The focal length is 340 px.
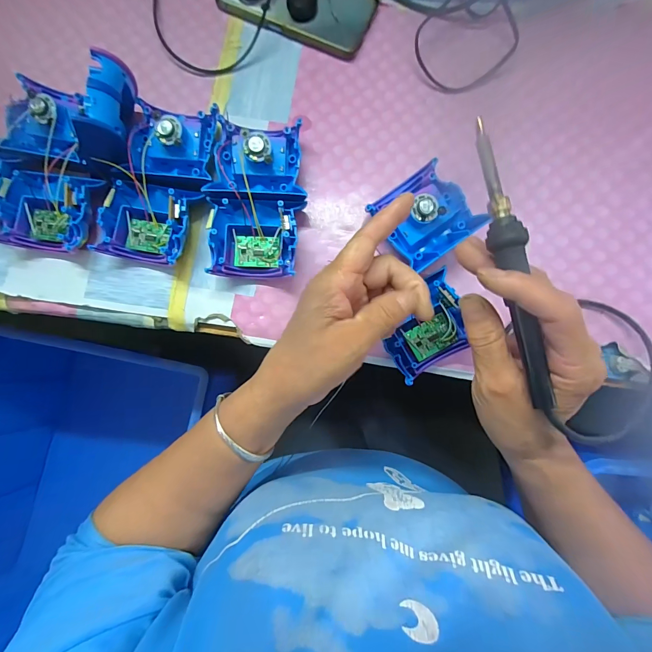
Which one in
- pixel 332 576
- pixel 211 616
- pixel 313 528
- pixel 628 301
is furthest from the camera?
pixel 628 301

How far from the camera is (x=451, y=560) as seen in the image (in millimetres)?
232

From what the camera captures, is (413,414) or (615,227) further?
(413,414)

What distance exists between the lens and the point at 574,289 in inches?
13.37

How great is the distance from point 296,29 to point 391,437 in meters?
0.48

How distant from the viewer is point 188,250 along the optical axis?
1.151 ft

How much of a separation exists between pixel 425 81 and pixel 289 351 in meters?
0.34

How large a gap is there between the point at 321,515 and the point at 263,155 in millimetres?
310

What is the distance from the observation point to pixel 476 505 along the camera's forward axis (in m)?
0.28

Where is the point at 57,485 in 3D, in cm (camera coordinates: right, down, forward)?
(-60.9, 36.2, 77.5)

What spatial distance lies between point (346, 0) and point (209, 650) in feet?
1.81

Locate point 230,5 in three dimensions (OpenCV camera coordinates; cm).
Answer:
(-10.4, -34.9, 36.7)

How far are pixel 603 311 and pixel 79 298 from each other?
51.4 centimetres

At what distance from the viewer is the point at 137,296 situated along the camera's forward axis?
0.35m

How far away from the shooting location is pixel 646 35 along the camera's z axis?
34.0 cm

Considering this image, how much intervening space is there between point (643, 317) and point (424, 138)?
272 millimetres

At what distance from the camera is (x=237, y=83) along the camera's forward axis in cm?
37.2

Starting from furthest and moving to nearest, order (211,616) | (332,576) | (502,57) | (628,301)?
(502,57) > (628,301) > (332,576) > (211,616)

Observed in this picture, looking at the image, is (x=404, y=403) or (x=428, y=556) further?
(x=404, y=403)

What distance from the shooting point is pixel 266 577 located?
19.9 centimetres

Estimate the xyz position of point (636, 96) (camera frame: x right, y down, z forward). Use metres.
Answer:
(0.308, -0.228, 0.346)

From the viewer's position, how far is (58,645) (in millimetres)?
177

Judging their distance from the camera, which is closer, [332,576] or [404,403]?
[332,576]
